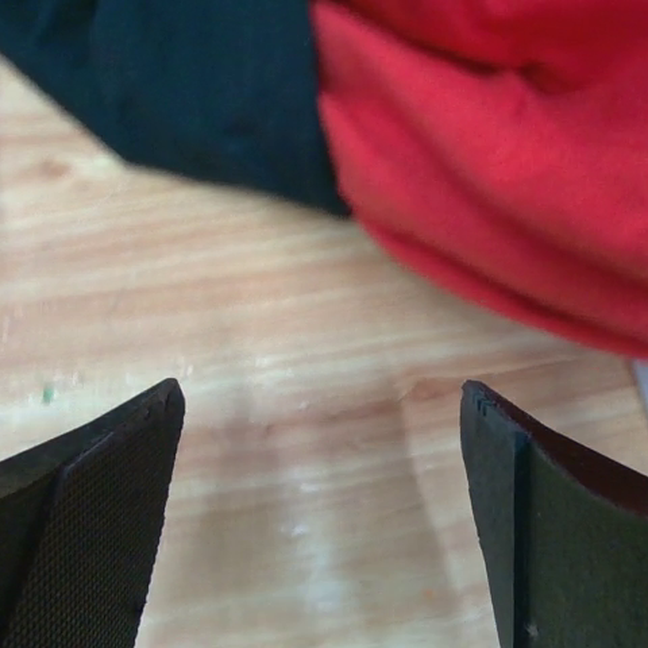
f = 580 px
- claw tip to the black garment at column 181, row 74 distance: 114 mm
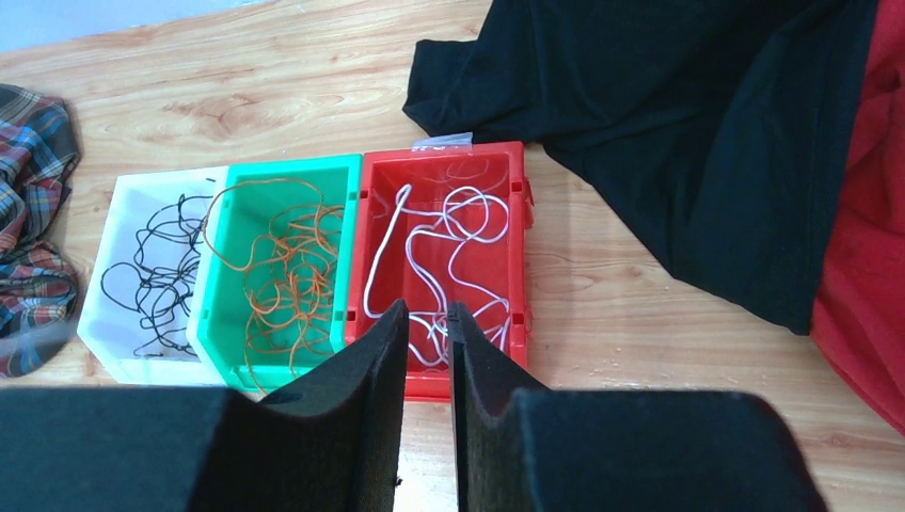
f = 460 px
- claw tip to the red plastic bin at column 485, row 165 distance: 205 mm
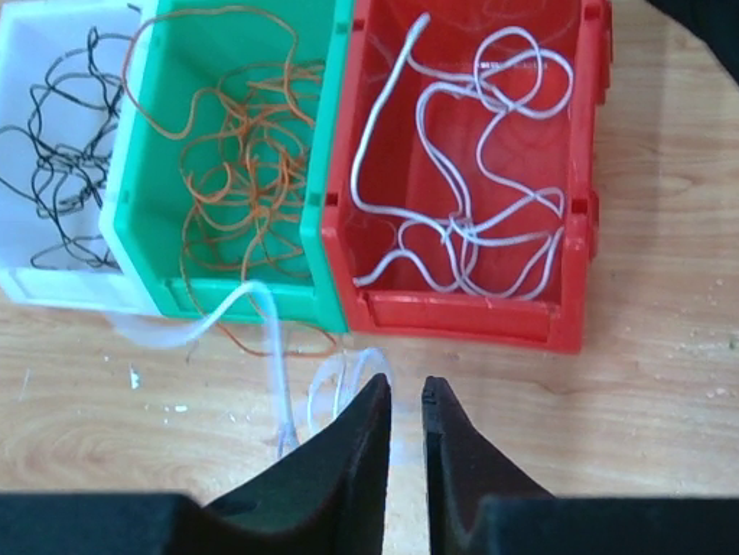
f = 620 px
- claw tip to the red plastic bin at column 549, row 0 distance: 237 mm
